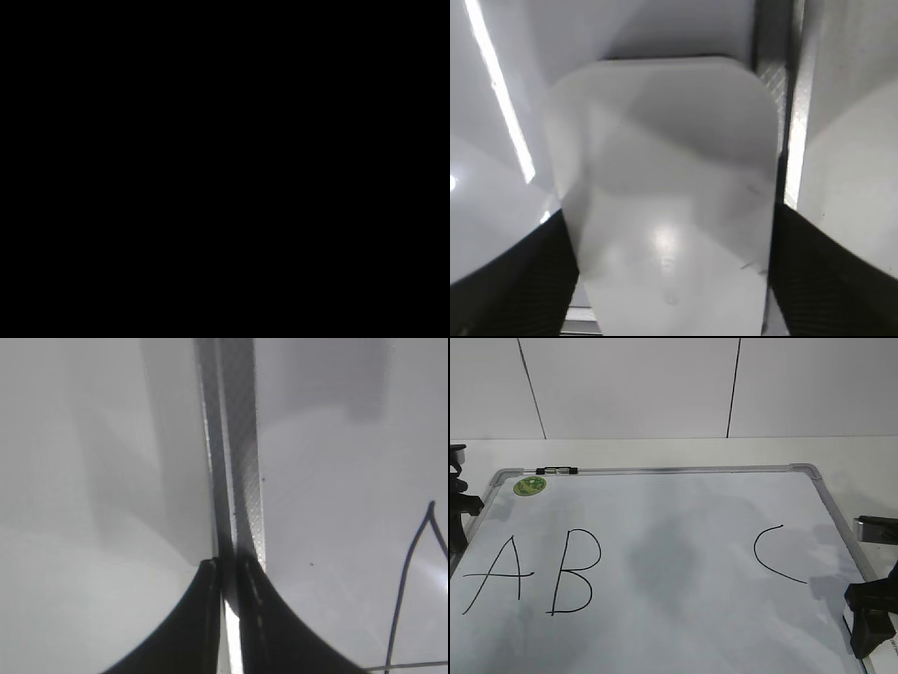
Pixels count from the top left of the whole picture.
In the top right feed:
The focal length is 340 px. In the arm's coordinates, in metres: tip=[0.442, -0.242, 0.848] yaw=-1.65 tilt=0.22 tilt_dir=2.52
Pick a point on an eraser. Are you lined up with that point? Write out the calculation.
Eraser: at (668, 196)
Where the gripper would land: (672, 227)
Offset right in the image ≈ -0.001 m
Offset up in the image ≈ 0.025 m
Image right, in the arm's axes = (cos(yaw), sin(yaw)) = (cos(-1.65), sin(-1.65)) = (-0.079, -0.997)
Image up, in the arm's axes = (-sin(yaw), cos(yaw)) = (0.997, -0.079)
Move = offset right × image right + offset up × image up = -0.001 × (-0.079, -0.997) + 0.025 × (0.997, -0.079) = (0.025, -0.001) m
New position = tip + move = (0.442, -0.242) + (0.025, -0.001) = (0.467, -0.243) m
Length of the move = √(0.025² + (-0.001)²) = 0.025 m
Lined up (within 0.02 m)? 0.025 ≥ 0.02, so no
